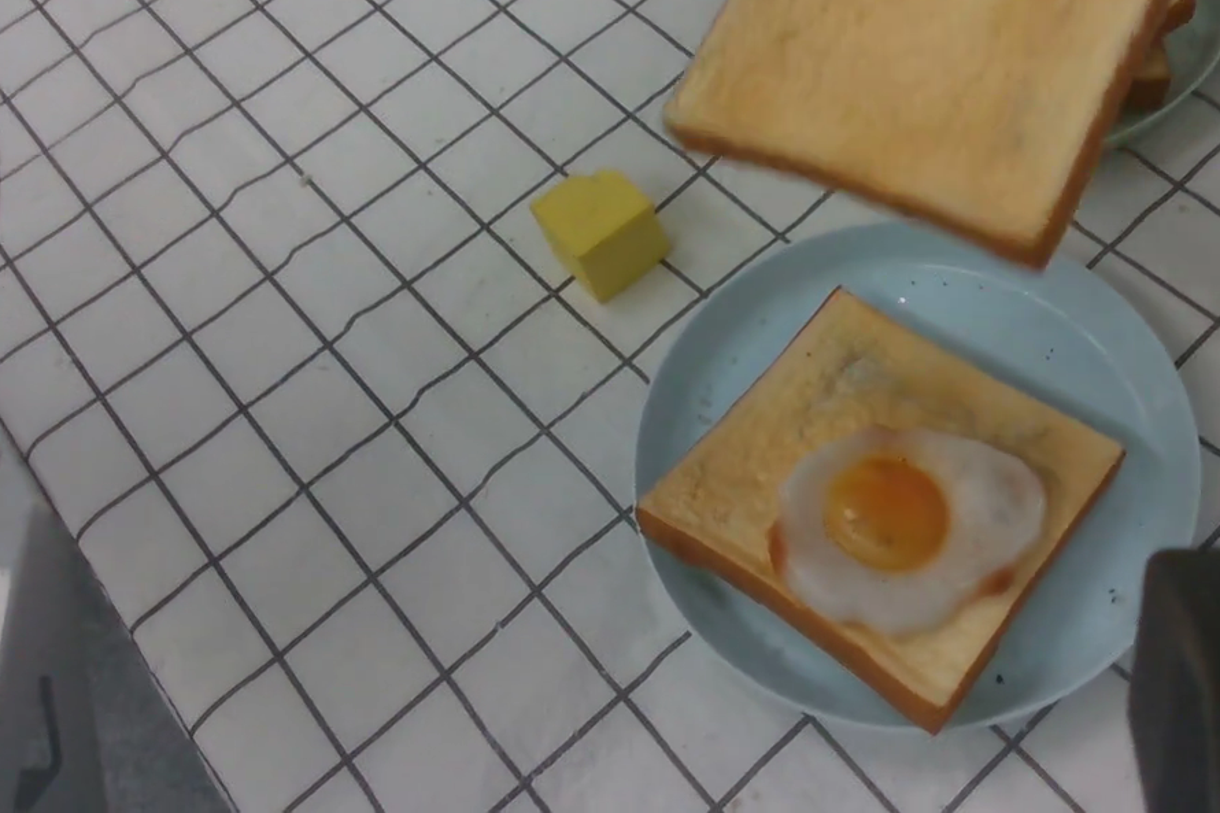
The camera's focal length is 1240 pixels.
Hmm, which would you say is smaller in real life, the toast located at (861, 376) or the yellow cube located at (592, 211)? the yellow cube
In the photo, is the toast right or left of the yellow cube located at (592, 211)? right
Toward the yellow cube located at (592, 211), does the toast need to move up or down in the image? up
